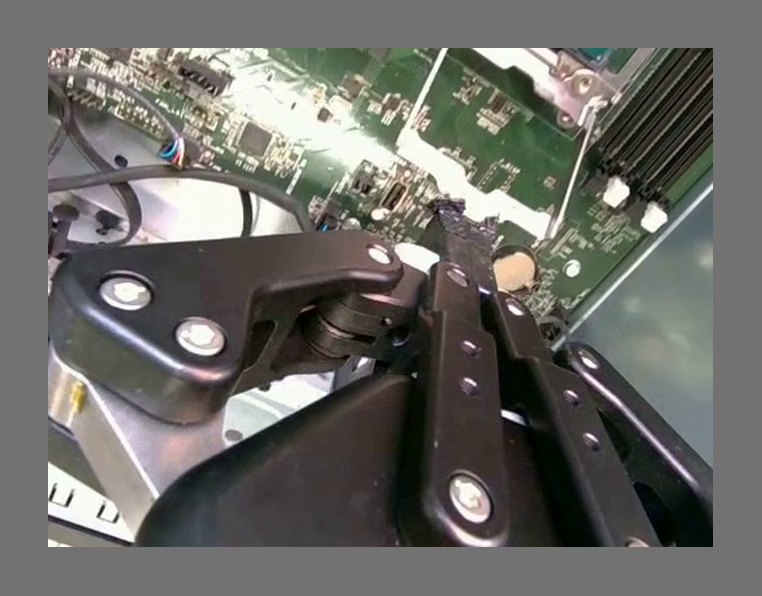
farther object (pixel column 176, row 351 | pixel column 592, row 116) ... pixel column 592, row 116
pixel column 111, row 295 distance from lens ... 7.0 cm
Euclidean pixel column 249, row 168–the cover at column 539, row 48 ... 12.2 cm
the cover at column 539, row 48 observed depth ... 18.0 cm
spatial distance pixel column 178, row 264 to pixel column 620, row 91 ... 17.7 cm
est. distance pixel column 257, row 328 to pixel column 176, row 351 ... 2.9 cm
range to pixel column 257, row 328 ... 9.7 cm
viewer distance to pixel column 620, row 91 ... 18.9 cm
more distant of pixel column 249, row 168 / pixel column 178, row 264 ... pixel column 249, row 168
